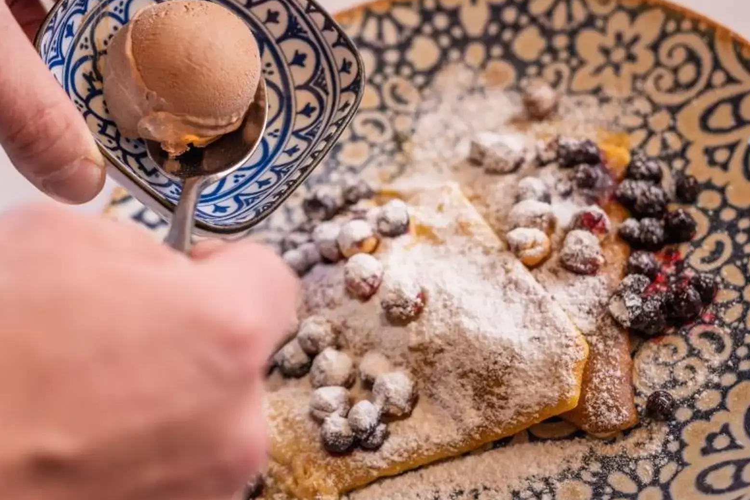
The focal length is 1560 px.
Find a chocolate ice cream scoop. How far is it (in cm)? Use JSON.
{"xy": [180, 74], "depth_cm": 46.4}
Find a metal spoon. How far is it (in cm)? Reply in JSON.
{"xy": [206, 168], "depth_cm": 48.1}
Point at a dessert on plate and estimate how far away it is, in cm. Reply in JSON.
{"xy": [472, 294], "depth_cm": 46.6}
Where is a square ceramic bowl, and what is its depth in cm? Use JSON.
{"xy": [276, 25], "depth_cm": 50.4}
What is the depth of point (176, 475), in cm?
34.3
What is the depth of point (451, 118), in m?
0.526
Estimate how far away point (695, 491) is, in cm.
41.4
